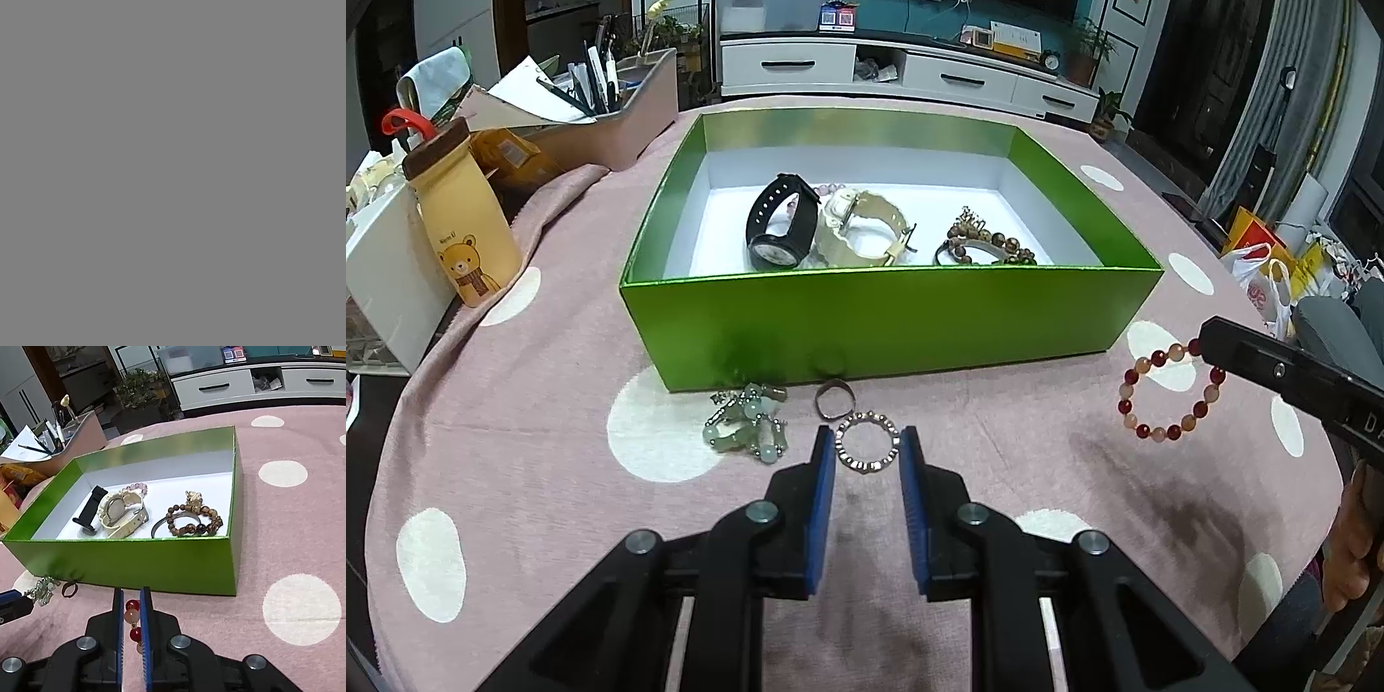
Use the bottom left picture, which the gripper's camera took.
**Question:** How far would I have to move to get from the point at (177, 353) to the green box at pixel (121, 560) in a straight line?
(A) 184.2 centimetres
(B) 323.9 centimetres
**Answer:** A

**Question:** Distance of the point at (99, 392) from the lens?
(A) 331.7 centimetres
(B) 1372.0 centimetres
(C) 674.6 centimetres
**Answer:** A

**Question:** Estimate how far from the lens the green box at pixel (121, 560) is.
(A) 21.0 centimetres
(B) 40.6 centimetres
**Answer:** A

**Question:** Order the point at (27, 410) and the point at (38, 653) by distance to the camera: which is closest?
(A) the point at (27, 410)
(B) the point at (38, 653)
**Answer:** B

